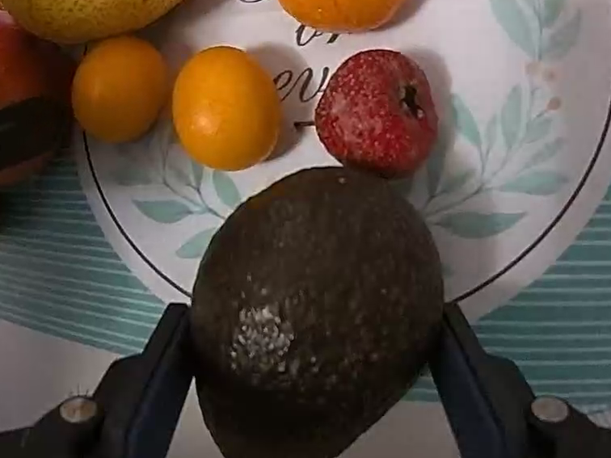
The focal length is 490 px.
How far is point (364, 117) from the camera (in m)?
0.114
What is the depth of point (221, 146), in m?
0.130
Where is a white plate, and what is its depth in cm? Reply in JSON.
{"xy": [553, 15], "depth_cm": 12.9}
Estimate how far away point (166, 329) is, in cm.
9.6
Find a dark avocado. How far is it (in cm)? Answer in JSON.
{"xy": [314, 321], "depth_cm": 8.6}
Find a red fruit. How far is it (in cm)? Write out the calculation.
Pixel: (376, 111)
Opposite edges: (326, 87), (437, 138)
Span in pixels = sqrt((437 - 326)^2 + (138 - 87)^2) = 122 px
Real span ≈ 3.1 cm
Distance from the camera = focal length * real span / span in pixels = 490 * 3.1 / 122 = 12.5 cm
